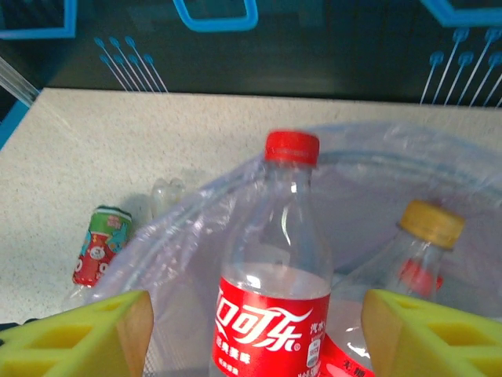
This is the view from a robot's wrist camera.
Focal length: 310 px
[request] Suppose I mirror this picture across its horizontal axis. Would the yellow cap seen at column 427, row 221 then appear on the left or right?
[reply] right
[request] If the red cap seen at column 286, row 145 tows the yellow cap seen at column 427, row 221 behind it, which way is the pair heading in the image, right or left?
[reply] left
[request] To swap the places of the yellow-capped bottle seen at column 405, row 269 and the red cap seen at column 286, row 145, which way in the image must the red cap seen at column 286, row 145 move, right or left?
[reply] right
[request] If a horizontal line swept up the image from its bottom edge, which would it touch first, the red cap seen at column 286, row 145 or the red-capped bottle seen at column 278, row 265?
[reply] the red-capped bottle
[request] If paper is unrolled rightward across the image from beyond both, which of the yellow-capped bottle seen at column 405, row 269 or the red-capped bottle seen at column 278, row 265 vanishes under it first?
[reply] the red-capped bottle
